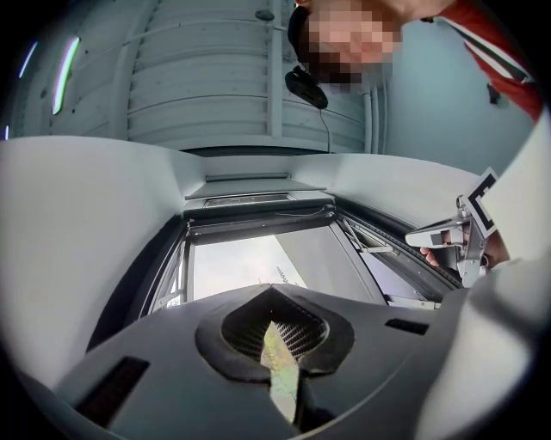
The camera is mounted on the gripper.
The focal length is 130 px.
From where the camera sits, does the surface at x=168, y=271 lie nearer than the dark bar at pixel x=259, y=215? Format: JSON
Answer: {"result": true}
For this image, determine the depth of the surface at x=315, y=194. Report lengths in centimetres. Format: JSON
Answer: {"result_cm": 79.3}
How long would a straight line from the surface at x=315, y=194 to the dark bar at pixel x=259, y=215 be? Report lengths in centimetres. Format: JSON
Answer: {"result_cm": 44.0}
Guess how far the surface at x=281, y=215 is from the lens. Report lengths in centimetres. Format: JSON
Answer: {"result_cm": 54.7}
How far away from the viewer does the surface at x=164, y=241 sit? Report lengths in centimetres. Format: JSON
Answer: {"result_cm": 29.3}
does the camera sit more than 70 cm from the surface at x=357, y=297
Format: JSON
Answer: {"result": false}
